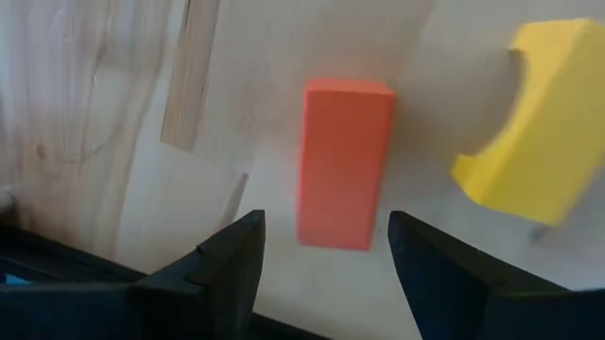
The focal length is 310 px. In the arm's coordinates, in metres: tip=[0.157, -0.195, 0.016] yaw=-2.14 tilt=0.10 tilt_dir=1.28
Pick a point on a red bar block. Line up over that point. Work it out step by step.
Red bar block: pixel (344, 162)
Spot straight below the gripper: (332, 221)
Offset right in the image ≈ 0.003 m
Offset up in the image ≈ 0.022 m
Image right, in the arm's axes = (cos(yaw), sin(yaw)) = (cos(-2.14), sin(-2.14)) = (-0.539, -0.842)
Image up, in the arm's axes = (-sin(yaw), cos(yaw)) = (0.842, -0.539)
Move = offset right * image right + offset up * image up = 0.003 * (-0.539, -0.842) + 0.022 * (0.842, -0.539) = (0.017, -0.014) m
New position = tip + move = (0.157, -0.195) + (0.017, -0.014) = (0.174, -0.209) m
Length of the move = sqrt(0.017^2 + (-0.014)^2) = 0.022 m
Already lined up (within 0.02 m)? 0.022 >= 0.02, so no
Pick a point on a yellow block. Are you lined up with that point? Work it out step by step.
Yellow block: pixel (538, 123)
Spot straight below the gripper: (332, 221)
Offset right in the image ≈ 0.063 m
Offset up in the image ≈ 0.037 m
Image right, in the arm's axes = (cos(yaw), sin(yaw)) = (cos(-2.14), sin(-2.14)) = (-0.539, -0.842)
Image up, in the arm's axes = (-sin(yaw), cos(yaw)) = (0.842, -0.539)
Move = offset right * image right + offset up * image up = 0.063 * (-0.539, -0.842) + 0.037 * (0.842, -0.539) = (-0.003, -0.073) m
New position = tip + move = (0.157, -0.195) + (-0.003, -0.073) = (0.154, -0.268) m
Length of the move = sqrt((-0.003)^2 + (-0.073)^2) = 0.073 m
Lined up (within 0.02 m)? 0.073 >= 0.02, so no
